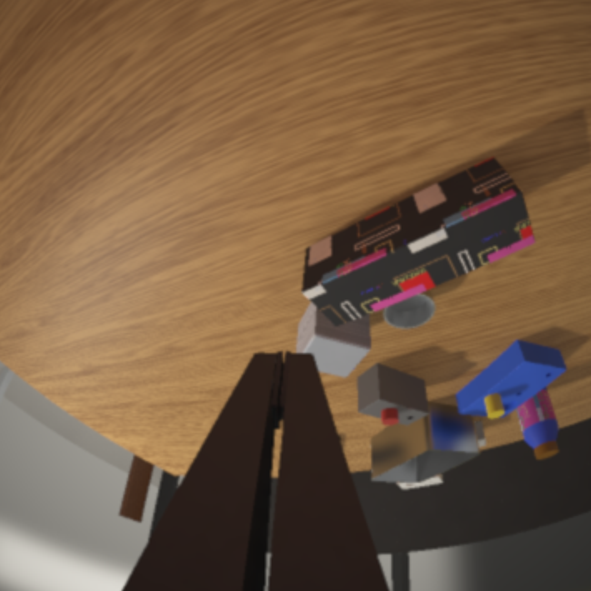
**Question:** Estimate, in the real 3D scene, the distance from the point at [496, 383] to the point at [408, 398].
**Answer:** Roughly 101mm.

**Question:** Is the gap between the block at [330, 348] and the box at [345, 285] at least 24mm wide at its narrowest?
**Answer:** No.

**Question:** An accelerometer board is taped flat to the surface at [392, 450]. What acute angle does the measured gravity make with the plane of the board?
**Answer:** Roughly 0 degrees.

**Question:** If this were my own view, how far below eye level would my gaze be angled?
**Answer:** Roughly 44 degrees.

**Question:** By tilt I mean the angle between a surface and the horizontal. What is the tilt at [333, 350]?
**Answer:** Roughly 1 degree.

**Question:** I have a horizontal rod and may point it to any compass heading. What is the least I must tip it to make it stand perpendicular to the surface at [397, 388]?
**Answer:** Roughly 0 degrees.

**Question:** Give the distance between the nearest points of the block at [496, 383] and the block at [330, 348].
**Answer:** Roughly 175mm.

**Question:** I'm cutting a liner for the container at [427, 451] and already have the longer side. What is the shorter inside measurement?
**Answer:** Roughly 89mm.

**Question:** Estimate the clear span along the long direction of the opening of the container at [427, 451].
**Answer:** Roughly 144mm.

